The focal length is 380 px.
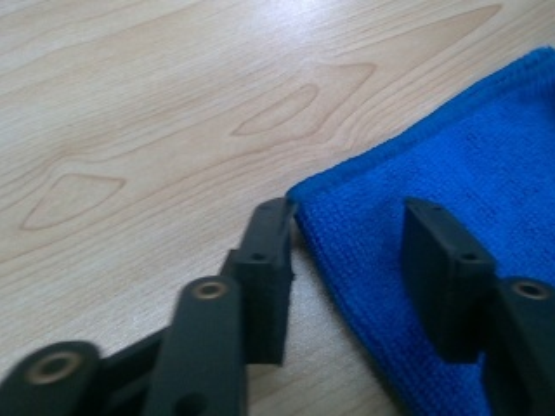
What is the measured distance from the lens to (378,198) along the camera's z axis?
100mm

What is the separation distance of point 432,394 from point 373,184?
53mm

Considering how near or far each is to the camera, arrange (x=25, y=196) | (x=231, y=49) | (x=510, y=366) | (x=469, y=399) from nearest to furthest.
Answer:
(x=510, y=366) < (x=469, y=399) < (x=25, y=196) < (x=231, y=49)

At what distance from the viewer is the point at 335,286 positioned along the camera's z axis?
0.092 m

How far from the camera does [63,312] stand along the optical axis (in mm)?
107

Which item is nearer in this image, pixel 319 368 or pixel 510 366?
pixel 510 366

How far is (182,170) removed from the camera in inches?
4.89

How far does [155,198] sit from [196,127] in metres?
0.029

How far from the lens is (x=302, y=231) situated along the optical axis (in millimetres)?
97

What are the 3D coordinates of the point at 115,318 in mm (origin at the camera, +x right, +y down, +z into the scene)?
(-44, 30, 106)

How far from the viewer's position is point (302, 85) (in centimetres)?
13.8

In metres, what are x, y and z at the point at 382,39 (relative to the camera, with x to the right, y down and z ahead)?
(0.042, -0.068, 0.149)

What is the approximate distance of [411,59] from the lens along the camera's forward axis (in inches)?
5.67

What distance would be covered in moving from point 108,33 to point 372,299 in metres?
0.138

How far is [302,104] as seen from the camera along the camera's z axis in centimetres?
13.5

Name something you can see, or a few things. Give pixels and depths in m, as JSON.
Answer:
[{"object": "towel", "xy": [533, 198], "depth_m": 0.099}]
